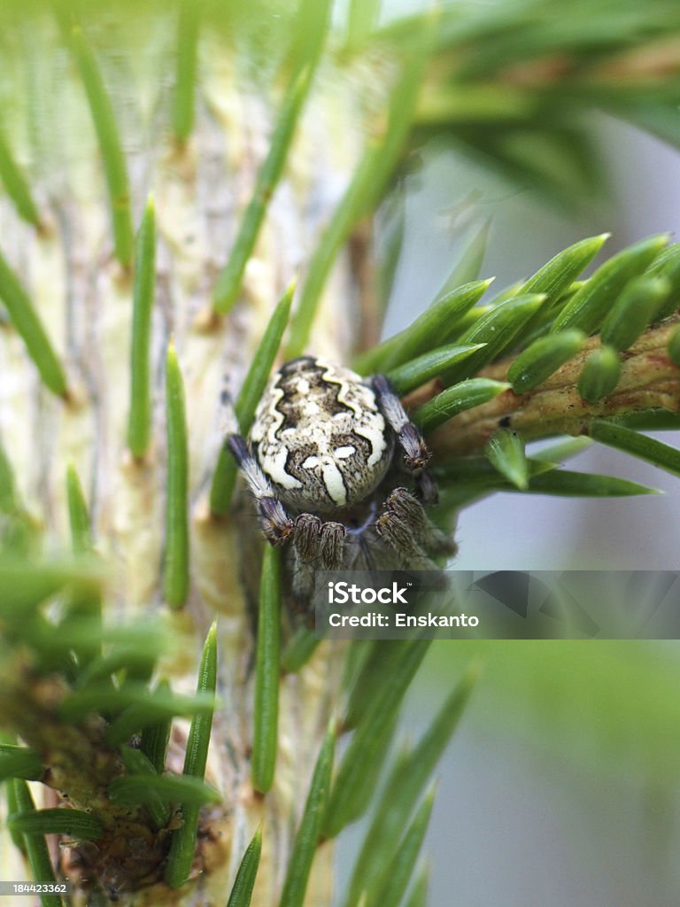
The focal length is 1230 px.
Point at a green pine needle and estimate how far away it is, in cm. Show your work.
Position in the image: (362, 189)
Endpoints: (286, 357), (432, 23)
Apparent size = sqrt((432 - 286)**2 + (357 - 23)**2) = 365 px
True size ~ 1.9 cm
Distance from the camera = focal length * true size / apparent size = 1230 * 1.9 / 365 = 6.4 cm
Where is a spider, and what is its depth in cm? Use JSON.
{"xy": [338, 474], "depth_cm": 5.3}
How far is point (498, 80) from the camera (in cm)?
7.4
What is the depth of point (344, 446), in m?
0.053
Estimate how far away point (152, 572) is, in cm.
5.7
